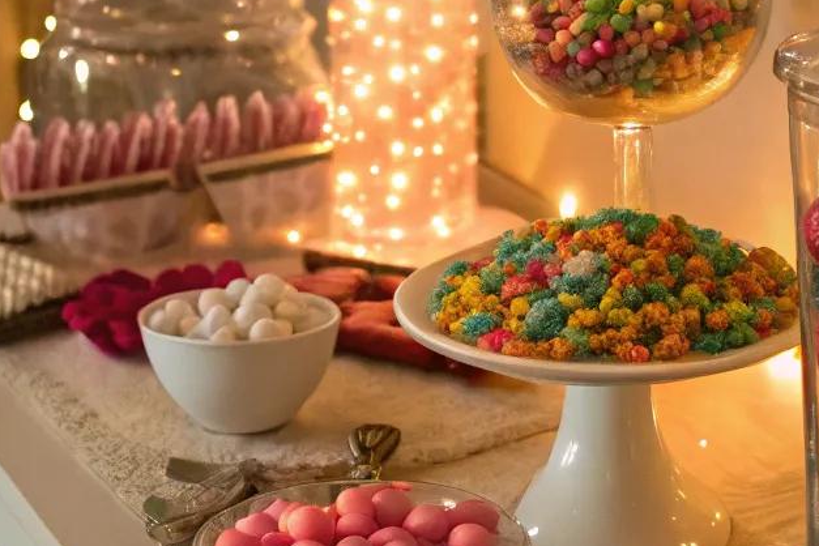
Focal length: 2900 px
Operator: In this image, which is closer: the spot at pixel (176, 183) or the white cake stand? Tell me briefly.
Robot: It's the white cake stand.
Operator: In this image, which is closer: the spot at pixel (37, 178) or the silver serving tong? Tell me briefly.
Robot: It's the silver serving tong.
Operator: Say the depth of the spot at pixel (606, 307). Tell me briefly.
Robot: 130 cm, roughly.
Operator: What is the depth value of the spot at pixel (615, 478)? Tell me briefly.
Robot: Looks like 132 cm.
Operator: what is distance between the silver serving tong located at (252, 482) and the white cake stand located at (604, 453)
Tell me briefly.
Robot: Somewhere around 18 cm.
